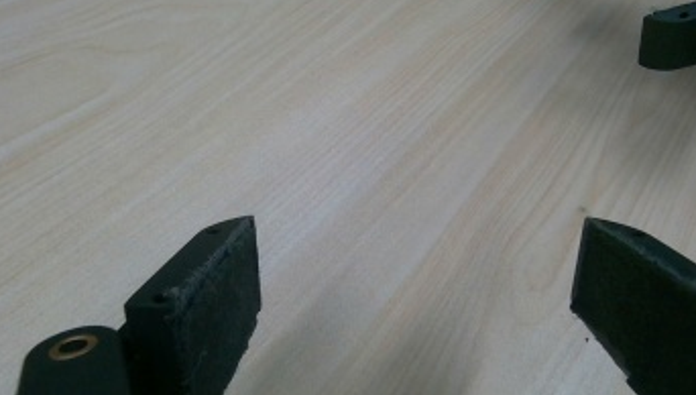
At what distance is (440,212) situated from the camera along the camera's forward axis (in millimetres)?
151

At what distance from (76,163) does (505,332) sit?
143 mm

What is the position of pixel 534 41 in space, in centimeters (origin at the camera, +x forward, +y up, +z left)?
(21.8, 7.8, -9.4)

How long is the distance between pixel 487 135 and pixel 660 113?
3.83 inches

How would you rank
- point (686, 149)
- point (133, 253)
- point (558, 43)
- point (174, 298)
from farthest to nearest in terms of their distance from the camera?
point (558, 43)
point (686, 149)
point (133, 253)
point (174, 298)

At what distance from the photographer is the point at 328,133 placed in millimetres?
165

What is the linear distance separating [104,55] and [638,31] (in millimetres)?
266

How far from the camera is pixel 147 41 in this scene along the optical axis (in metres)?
0.179

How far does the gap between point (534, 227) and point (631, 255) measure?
0.259 ft

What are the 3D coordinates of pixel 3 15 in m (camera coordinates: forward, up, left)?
(0.177, 0.068, 0.129)

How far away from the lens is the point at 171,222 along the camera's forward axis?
136mm

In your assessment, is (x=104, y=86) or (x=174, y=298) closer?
(x=174, y=298)

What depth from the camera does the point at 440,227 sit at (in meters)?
0.148

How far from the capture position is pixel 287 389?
4.45 inches

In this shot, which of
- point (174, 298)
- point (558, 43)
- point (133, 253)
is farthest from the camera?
point (558, 43)

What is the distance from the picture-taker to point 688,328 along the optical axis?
0.063 meters

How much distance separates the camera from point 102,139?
15.0cm

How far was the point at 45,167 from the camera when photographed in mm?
141

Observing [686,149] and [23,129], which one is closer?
[23,129]

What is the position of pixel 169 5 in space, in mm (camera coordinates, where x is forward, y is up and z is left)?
(194, 81, 75)

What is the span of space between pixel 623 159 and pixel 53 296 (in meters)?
0.207

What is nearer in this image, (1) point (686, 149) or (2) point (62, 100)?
(2) point (62, 100)

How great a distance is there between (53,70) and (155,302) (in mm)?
139
